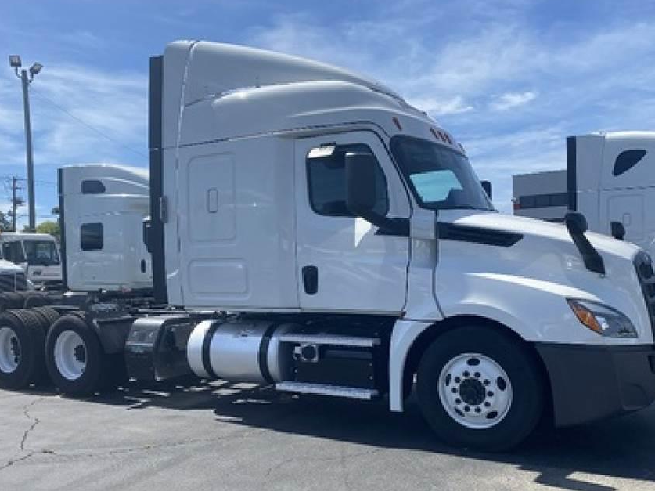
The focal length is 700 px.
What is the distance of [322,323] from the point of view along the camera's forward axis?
7124mm

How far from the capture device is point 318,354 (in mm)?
6688

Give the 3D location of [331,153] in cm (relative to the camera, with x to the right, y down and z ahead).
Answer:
(4, -87, 673)

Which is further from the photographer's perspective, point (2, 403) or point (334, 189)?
point (2, 403)

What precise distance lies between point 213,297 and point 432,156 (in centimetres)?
276

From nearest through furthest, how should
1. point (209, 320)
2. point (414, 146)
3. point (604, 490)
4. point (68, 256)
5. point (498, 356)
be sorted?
point (604, 490) → point (498, 356) → point (414, 146) → point (209, 320) → point (68, 256)

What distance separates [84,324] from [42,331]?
1056mm

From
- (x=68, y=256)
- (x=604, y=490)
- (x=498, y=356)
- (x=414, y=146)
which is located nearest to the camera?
(x=604, y=490)

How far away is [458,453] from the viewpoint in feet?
18.8

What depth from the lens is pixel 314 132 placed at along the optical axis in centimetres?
690

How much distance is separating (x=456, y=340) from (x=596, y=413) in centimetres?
123

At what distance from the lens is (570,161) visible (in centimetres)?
1497

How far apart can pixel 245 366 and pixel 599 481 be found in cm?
360

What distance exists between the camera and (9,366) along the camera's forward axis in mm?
9499

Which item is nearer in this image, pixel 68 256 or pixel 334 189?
pixel 334 189

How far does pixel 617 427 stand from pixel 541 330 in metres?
1.77

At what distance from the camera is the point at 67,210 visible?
16.3m

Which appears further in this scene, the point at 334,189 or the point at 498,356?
the point at 334,189

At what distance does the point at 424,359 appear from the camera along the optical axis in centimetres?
601

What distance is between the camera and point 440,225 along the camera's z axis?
6.14m

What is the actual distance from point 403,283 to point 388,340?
56 cm

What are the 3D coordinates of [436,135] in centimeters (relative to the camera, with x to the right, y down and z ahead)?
(109, -110, 707)

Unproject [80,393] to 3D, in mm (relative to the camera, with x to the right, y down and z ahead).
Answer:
(-3000, 1796, 8573)
